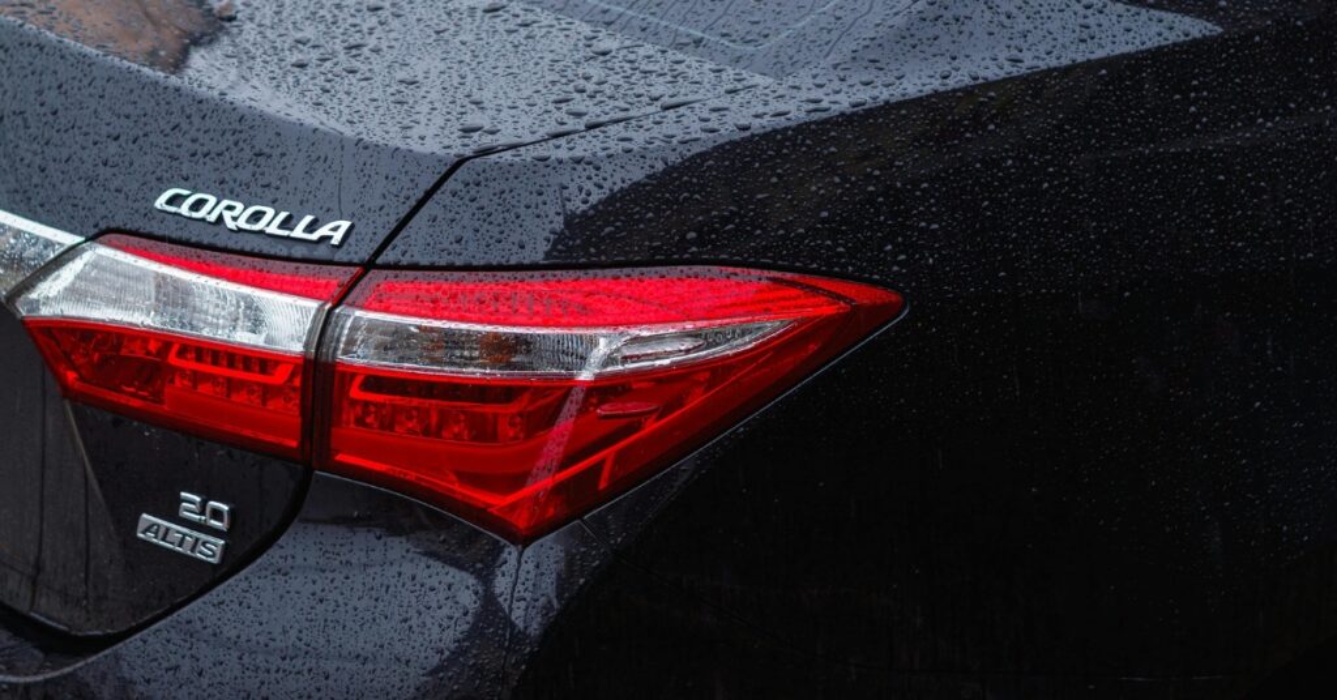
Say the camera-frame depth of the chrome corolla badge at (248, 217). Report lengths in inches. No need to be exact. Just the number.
60

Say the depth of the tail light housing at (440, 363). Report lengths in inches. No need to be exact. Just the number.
59

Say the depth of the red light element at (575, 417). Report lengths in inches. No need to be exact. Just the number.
59

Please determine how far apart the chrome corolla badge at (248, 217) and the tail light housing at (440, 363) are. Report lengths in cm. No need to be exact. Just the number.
18

